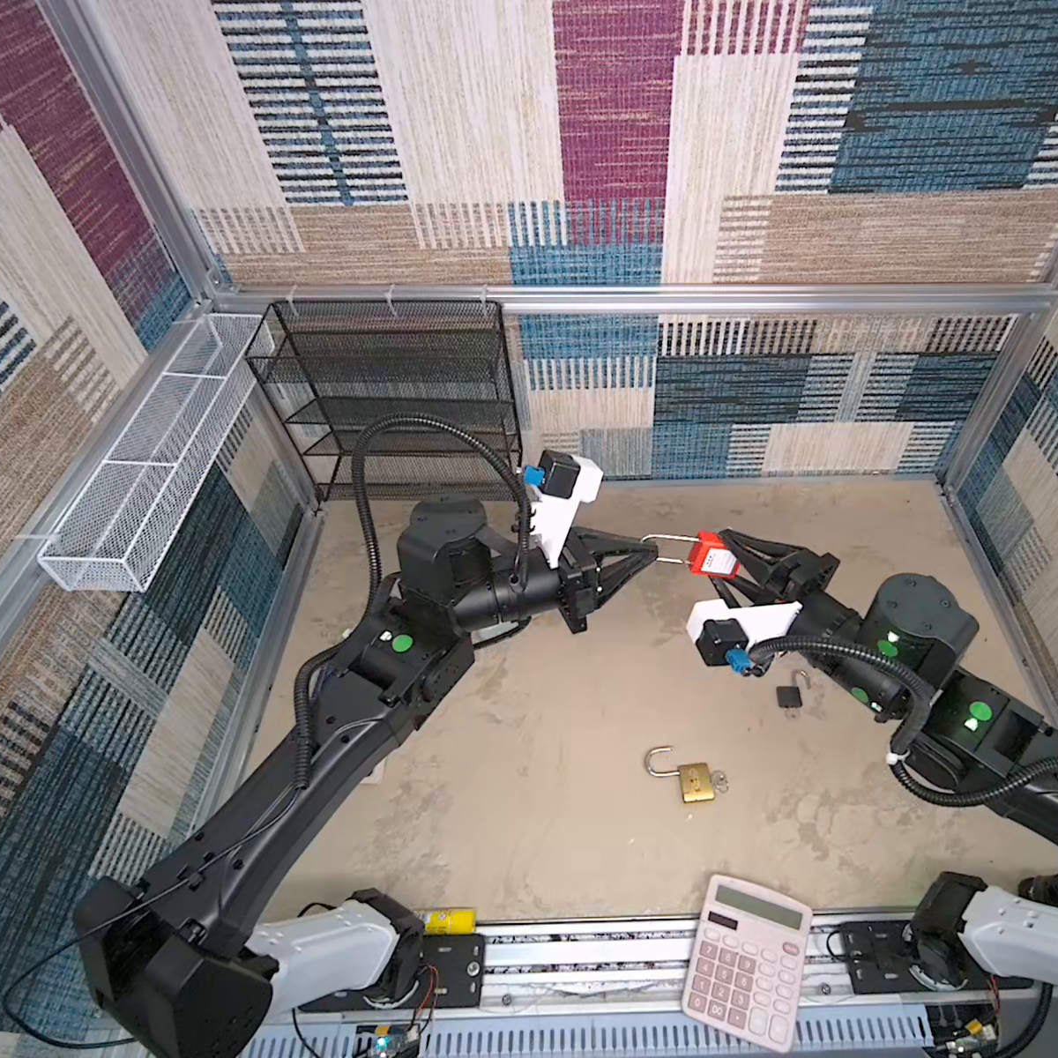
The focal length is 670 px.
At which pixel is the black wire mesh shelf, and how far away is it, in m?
(332, 365), 1.062 m
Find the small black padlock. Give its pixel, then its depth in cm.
(793, 695), 95.3 cm
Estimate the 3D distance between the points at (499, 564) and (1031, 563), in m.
0.907
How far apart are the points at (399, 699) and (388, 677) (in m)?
0.020
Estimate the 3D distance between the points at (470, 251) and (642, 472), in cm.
50.2
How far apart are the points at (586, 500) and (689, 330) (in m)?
0.601
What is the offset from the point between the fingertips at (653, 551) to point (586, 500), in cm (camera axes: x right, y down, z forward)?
-6.1, -4.3, -7.0
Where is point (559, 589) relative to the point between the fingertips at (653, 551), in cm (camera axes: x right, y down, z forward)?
-8.5, 3.3, -5.1
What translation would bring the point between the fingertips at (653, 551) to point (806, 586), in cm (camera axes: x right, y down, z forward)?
12.3, 2.9, -6.7
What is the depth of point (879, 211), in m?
0.909
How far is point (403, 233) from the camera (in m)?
0.905
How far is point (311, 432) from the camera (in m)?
1.163
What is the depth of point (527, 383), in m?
1.118
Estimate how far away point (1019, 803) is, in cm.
47.4
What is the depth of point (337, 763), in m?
0.454
